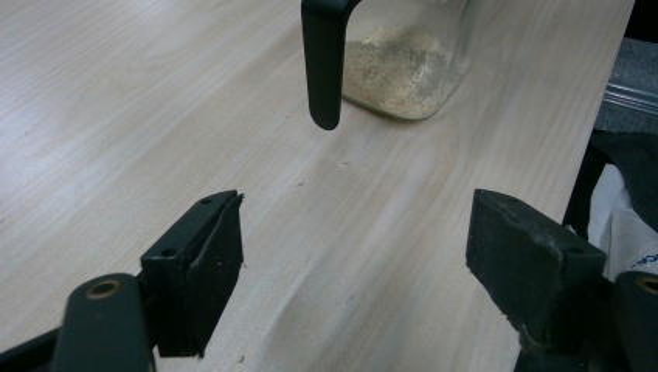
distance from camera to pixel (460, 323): 12.3 centimetres
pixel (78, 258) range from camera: 14.8 centimetres
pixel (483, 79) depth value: 19.2 centimetres
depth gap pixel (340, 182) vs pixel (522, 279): 8.5 centimetres
